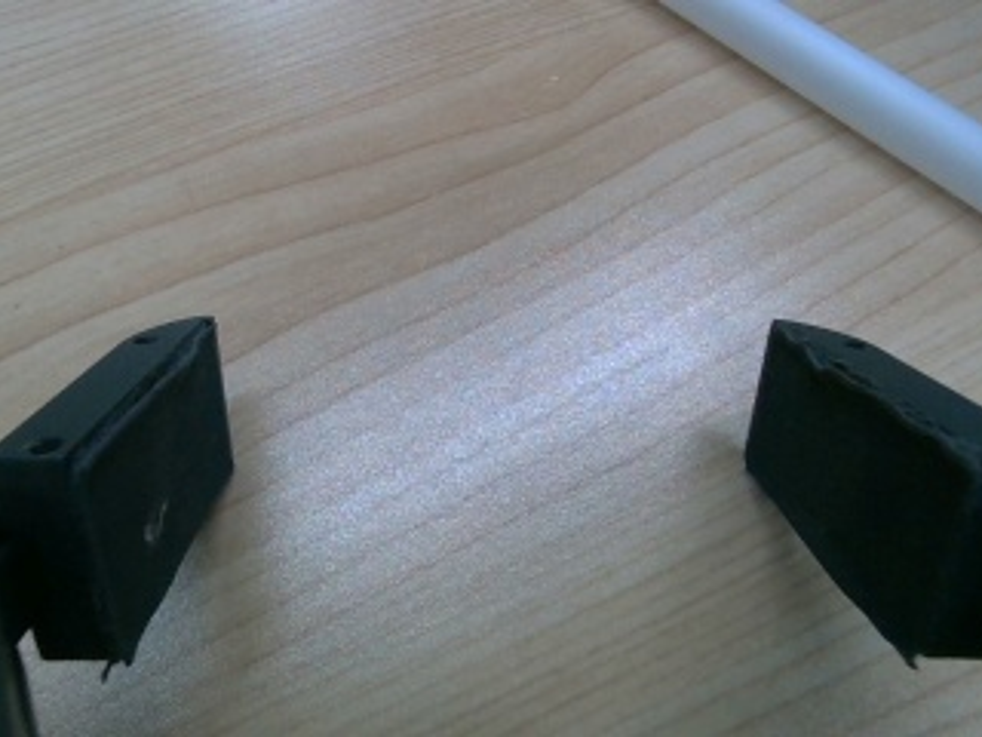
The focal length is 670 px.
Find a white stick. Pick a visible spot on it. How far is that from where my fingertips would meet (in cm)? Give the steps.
Where the fingertips would meet: pixel (507, 380), depth ≈ 11.2 cm
White stick: pixel (965, 158), depth ≈ 12.2 cm
Forward = object depth - fingertip depth = 12.2 - 11.2 = 1.0 cm
Right of the fingertips ≈ 8.6 cm
Down from the fingertips ≈ -4.1 cm
Total distance = sqrt(forward^2 + right^2 + down^2) = sqrt(1.0^2 + 8.6^2 + (-4.1)^2) = 9.6 cm
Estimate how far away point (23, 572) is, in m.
0.065
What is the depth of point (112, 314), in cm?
11.3
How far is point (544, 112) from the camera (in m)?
0.134
